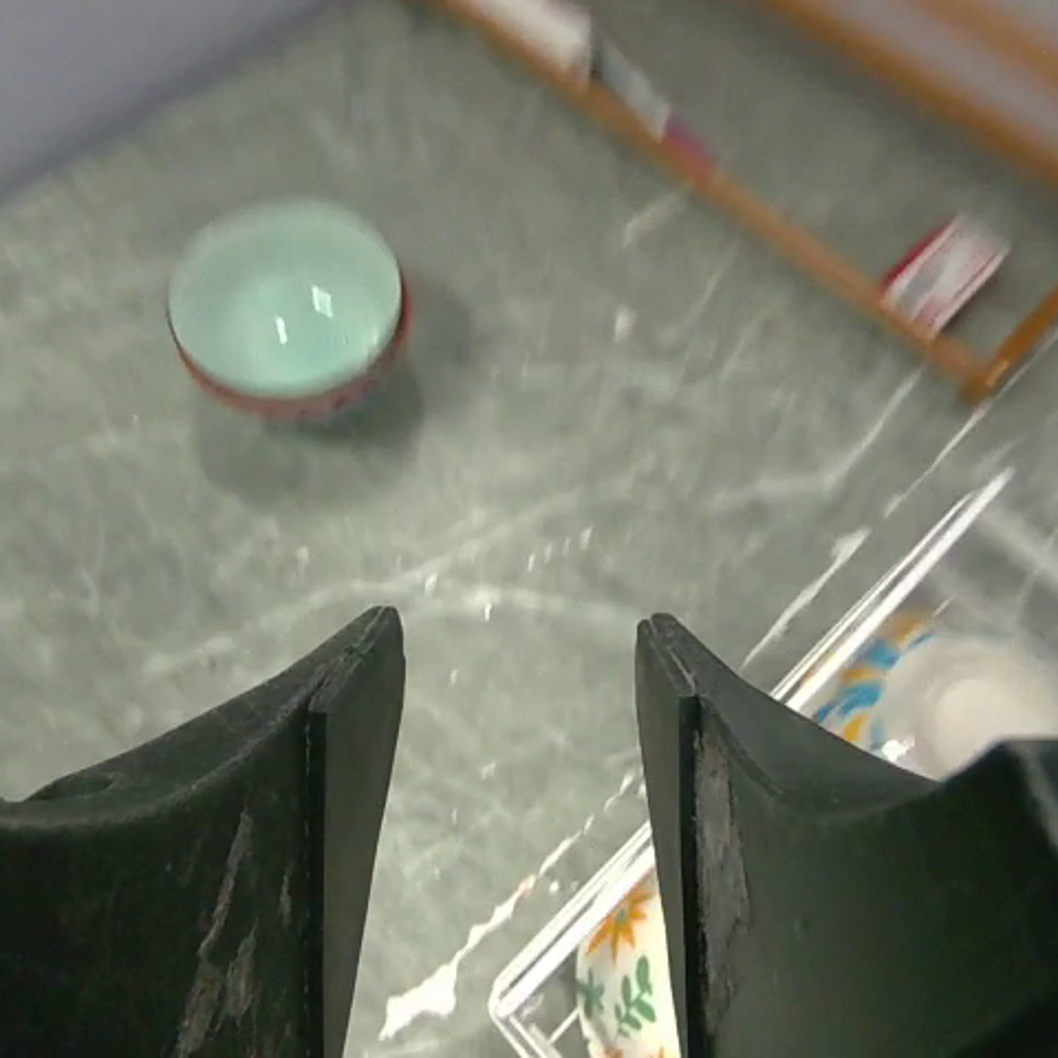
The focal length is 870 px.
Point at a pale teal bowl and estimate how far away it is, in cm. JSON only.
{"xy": [287, 287], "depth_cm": 45.2}
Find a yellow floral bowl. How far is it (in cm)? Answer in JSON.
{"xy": [620, 964], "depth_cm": 29.8}
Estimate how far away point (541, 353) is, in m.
0.492
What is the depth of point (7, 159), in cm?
53.9
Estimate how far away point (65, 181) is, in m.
0.537
